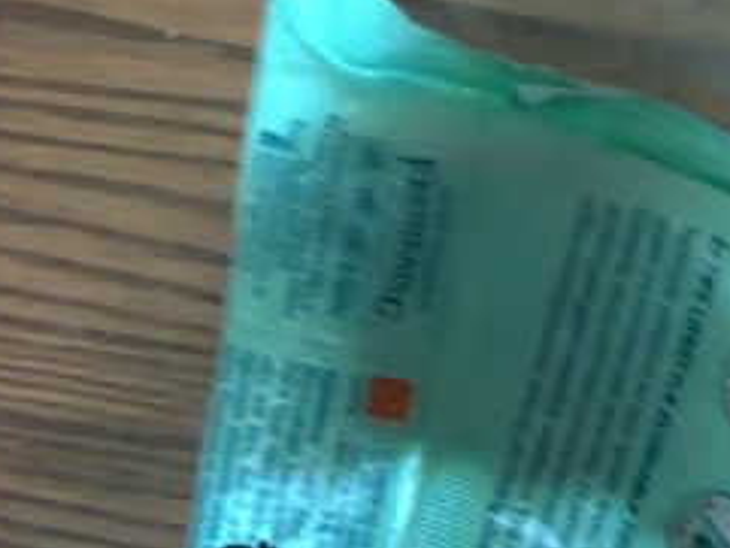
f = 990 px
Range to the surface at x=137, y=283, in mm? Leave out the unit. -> 149
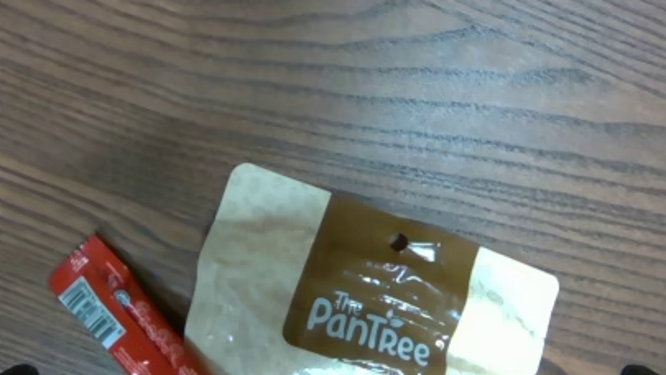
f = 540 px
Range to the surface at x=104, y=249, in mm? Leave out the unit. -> 230
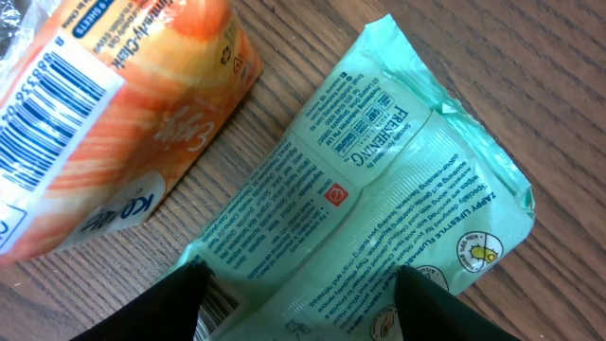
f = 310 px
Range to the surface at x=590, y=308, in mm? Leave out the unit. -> 108
